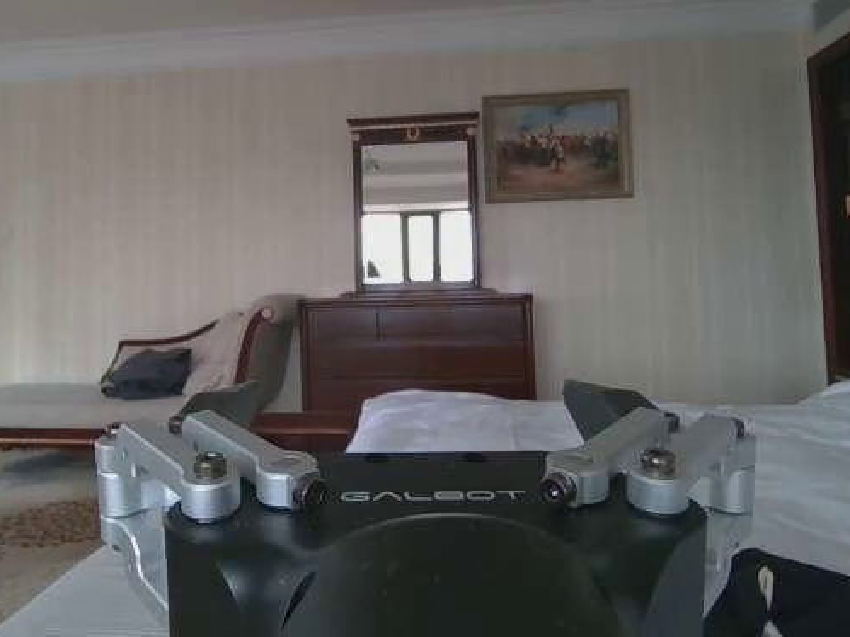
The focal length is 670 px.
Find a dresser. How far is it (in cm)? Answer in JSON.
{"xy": [418, 350], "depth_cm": 331.4}
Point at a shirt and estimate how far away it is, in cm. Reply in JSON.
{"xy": [791, 598], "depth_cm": 56.5}
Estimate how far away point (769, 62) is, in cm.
365.6
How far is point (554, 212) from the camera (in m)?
3.748
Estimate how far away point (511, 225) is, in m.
3.771
